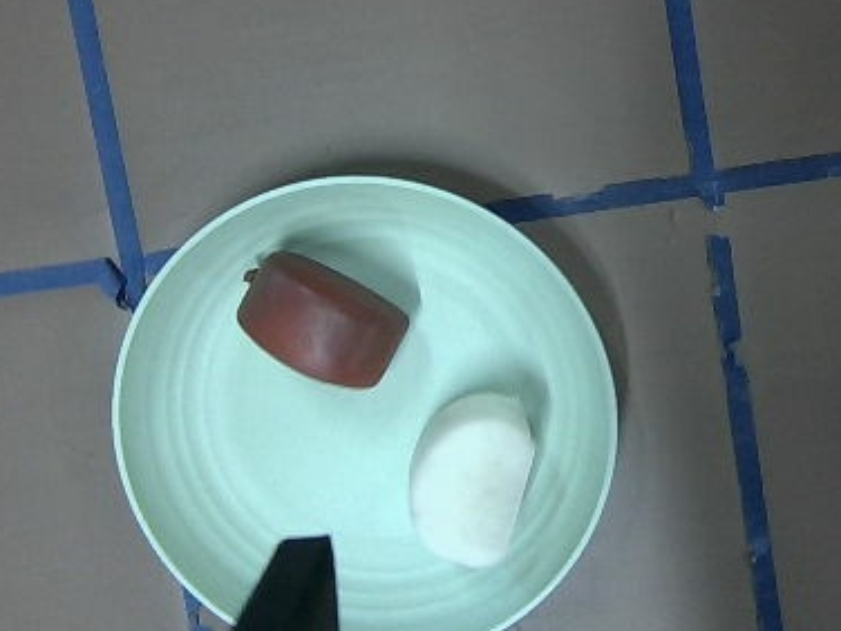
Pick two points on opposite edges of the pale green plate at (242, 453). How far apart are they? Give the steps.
True size ≈ 19.8 cm
Edges: (130, 331), (603, 501)
Apparent size = √((603 - 130)² + (501 - 331)²) = 503 px
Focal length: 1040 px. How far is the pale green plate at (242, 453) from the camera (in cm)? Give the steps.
Depth = focal length × true size / apparent size = 1040 × 19.8 / 503 = 40.9 cm
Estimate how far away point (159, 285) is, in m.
0.404
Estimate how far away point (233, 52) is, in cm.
42.3
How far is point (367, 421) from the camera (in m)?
0.432
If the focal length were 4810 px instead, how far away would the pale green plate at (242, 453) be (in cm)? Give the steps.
Depth = focal length × true size / apparent size = 4810 × 19.8 / 503 = 189.3 cm
